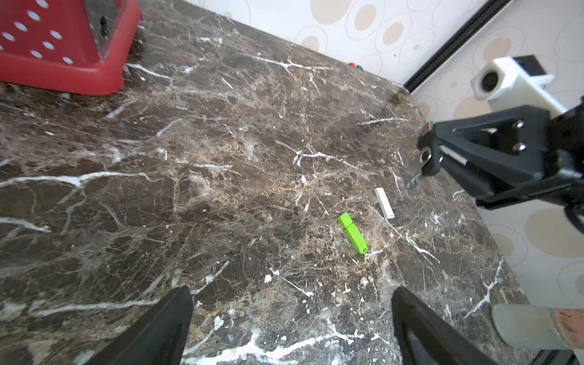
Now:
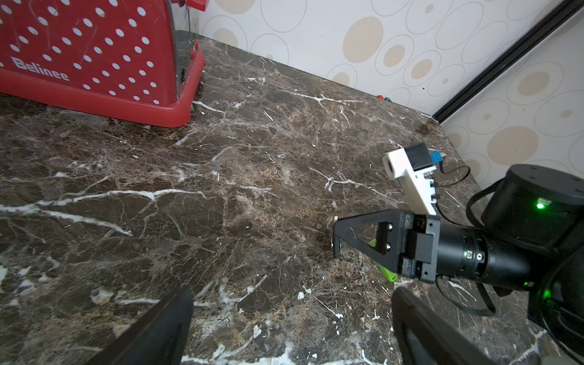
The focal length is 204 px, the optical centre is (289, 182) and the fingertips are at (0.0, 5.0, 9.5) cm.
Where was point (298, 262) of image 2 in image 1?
[264, 244]
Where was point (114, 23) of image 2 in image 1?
out of view
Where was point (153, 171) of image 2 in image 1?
[77, 150]
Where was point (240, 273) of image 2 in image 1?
[196, 262]
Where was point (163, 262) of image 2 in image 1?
[96, 259]
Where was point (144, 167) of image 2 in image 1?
[64, 146]
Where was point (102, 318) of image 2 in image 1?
[12, 336]
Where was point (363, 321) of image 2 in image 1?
[334, 296]
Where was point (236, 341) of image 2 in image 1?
[194, 337]
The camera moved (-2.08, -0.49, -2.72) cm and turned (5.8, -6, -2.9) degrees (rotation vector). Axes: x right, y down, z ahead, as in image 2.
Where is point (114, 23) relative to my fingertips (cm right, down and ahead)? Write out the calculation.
Same point in image 1: out of view, so can't triangulate
Depth by eye ~ 19.0 cm
Right of the camera ~ -16.3 cm
Down from the camera ~ -13.9 cm
Offset = (right, down, depth) - fingertips = (-16.3, -13.9, 19.0) - (0.0, 5.0, 9.5) = (-16.3, -18.9, 9.5) cm
Between the fingers? no
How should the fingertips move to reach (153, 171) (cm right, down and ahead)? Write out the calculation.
Same point in image 1: (77, 150)
Lens distortion: small
With the camera's turn undone = (77, 150) rotated by (-5.8, 6, 2.9) degrees = (120, 164)
Shift in x = 120 - 153 = -33 px
Pixels from centre = 120 - 289 = -169 px
Depth = (focal length * move right - pixels from centre * move ahead) / shift = (204 * (-2.08) - (-169) * (-2.72)) / (-33) = (-424.32 - 459.68) / (-33) = -884 / (-33) = 26.8 cm
Right of the camera = (x - centre x) * depth / focal length = (153 - 289) * 26.8 / 204 = -17.9 cm
Down from the camera = (y - centre y) * depth / focal length = (171 - 182) * 26.8 / 204 = -1.4 cm
Offset = (right, down, depth) - fingertips = (-17.9, -1.4, 26.8) - (0.0, 5.0, 9.5) = (-17.9, -6.4, 17.3) cm
Between the fingers? no
